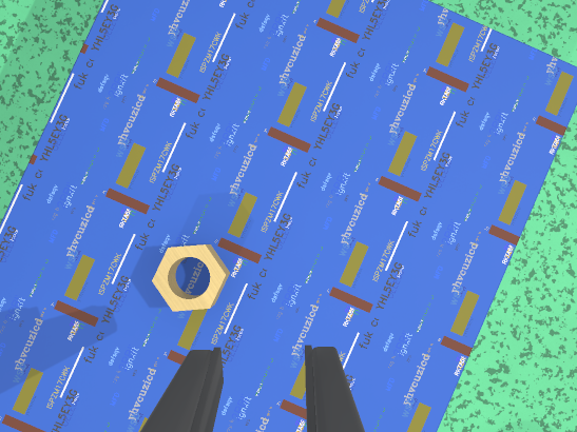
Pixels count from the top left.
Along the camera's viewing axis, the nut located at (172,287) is 210 millimetres out.
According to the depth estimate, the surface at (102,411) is 218 millimetres from the camera.
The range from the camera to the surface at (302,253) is 220 millimetres.
